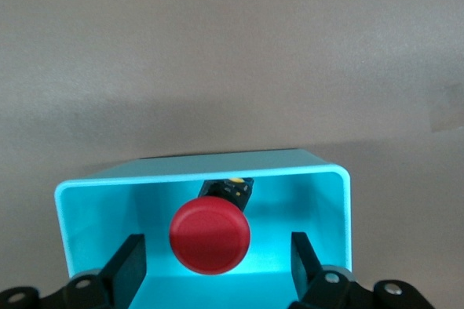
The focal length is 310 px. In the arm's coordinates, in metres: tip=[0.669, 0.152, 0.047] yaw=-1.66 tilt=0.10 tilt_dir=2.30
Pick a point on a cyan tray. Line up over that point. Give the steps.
Cyan tray: at (334, 197)
Going straight down, the gripper lands at: (218, 244)
Gap right in the image ≈ 0.061 m
Gap up in the image ≈ 0.027 m
Image right, in the arm's axes = (cos(yaw), sin(yaw)) = (cos(-1.66), sin(-1.66)) = (-0.089, -0.996)
Image up, in the arm's axes = (-sin(yaw), cos(yaw)) = (0.996, -0.089)
Move = gap right × image right + gap up × image up = 0.061 × (-0.089, -0.996) + 0.027 × (0.996, -0.089) = (0.021, -0.063) m
Target = tip + move = (0.669, 0.152) + (0.021, -0.063) = (0.690, 0.089) m
Length of the move = √(0.021² + (-0.063)²) = 0.066 m
Lined up already (within 0.02 m)? 0.066 ≥ 0.02, so no
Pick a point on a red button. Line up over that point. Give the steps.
Red button: at (209, 237)
Going straight down, the gripper lands at: (218, 244)
Gap right in the image ≈ 0.000 m
Gap up in the image ≈ 0.015 m
Image right, in the arm's axes = (cos(yaw), sin(yaw)) = (cos(-1.66), sin(-1.66)) = (-0.089, -0.996)
Image up, in the arm's axes = (-sin(yaw), cos(yaw)) = (0.996, -0.089)
Move = gap right × image right + gap up × image up = 0.000 × (-0.089, -0.996) + 0.015 × (0.996, -0.089) = (0.015, -0.001) m
Target = tip + move = (0.669, 0.152) + (0.015, -0.001) = (0.684, 0.151) m
Length of the move = √(0.015² + (-0.001)²) = 0.015 m
Lined up already (within 0.02 m)? 0.015 < 0.02, so yes
